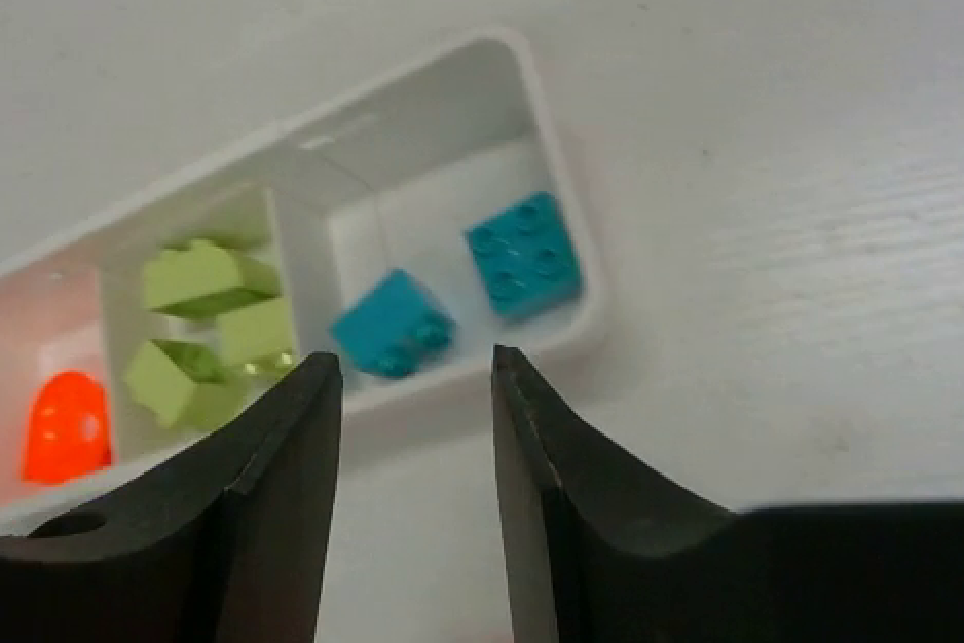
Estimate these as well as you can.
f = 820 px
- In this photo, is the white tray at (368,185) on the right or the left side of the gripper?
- Left
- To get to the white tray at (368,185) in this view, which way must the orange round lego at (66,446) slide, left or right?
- Right
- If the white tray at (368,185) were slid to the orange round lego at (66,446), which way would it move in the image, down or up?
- Down
